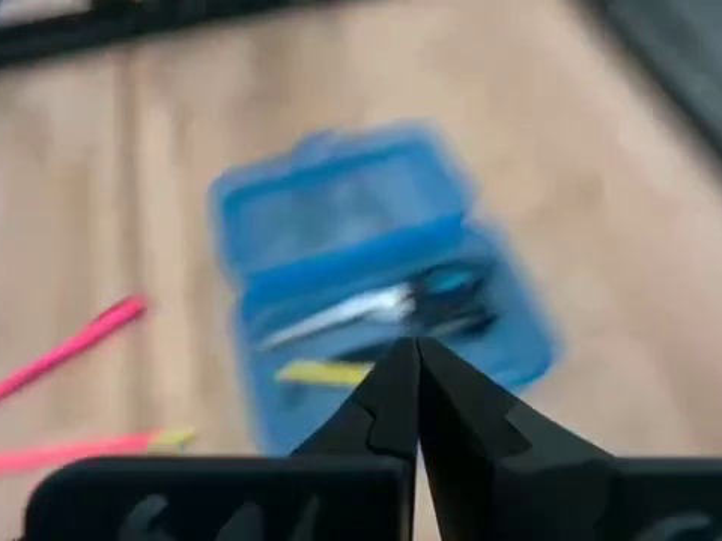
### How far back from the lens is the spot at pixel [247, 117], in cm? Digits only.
51.0

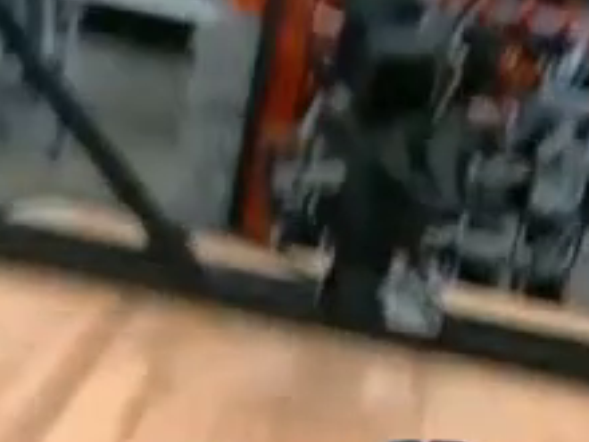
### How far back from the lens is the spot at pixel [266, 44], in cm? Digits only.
253.5

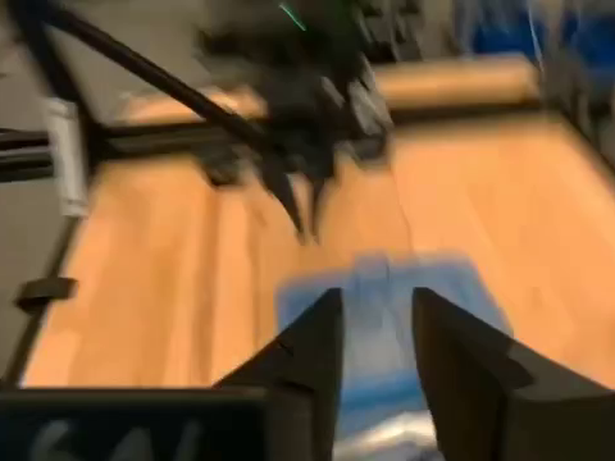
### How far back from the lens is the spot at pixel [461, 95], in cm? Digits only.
65.3

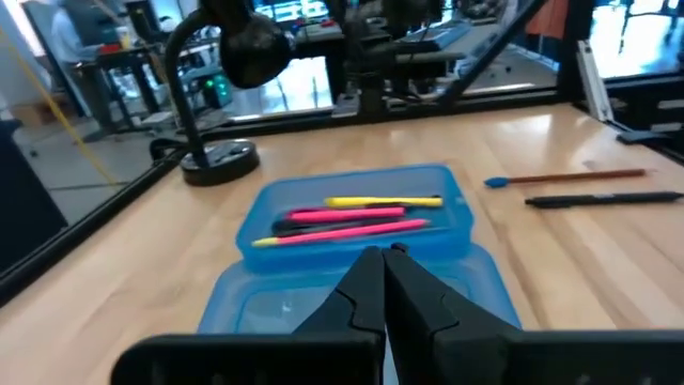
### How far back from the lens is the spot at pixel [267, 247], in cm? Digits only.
30.8

